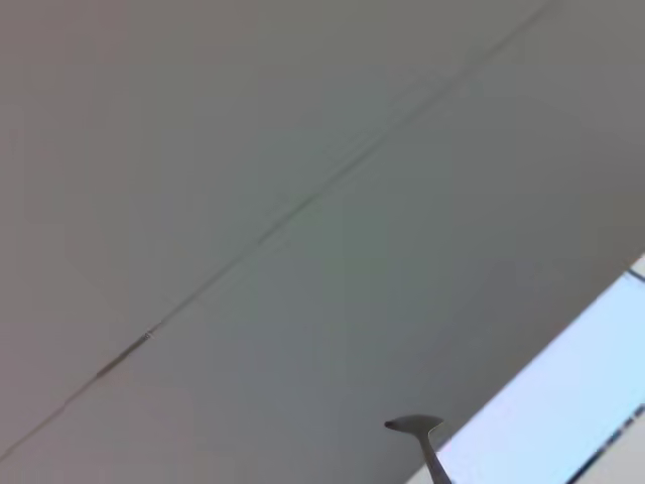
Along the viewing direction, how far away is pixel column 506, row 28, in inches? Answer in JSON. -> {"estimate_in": 17.5}
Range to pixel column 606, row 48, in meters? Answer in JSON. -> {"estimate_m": 0.521}
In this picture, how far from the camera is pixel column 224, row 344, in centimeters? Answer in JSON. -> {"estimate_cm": 47.7}
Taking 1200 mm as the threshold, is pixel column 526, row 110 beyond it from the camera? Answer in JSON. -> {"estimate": false}
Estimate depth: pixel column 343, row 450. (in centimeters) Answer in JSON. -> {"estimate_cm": 68.4}
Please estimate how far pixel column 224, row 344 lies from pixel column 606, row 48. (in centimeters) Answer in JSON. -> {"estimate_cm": 40.0}
